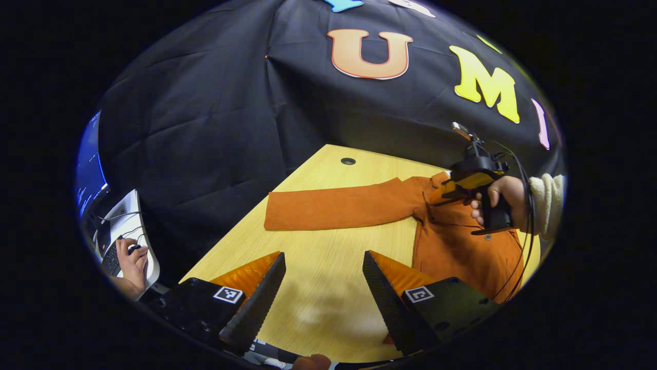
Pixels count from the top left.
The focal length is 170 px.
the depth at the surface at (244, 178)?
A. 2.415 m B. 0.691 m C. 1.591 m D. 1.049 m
B.

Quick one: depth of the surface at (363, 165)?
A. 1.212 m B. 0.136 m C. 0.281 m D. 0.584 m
D.

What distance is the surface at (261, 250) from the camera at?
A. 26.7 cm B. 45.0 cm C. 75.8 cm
A.

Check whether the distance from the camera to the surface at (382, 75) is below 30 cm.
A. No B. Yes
A.

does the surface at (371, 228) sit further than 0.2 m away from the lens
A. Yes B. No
A.

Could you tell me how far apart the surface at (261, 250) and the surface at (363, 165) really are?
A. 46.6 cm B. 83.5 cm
A.

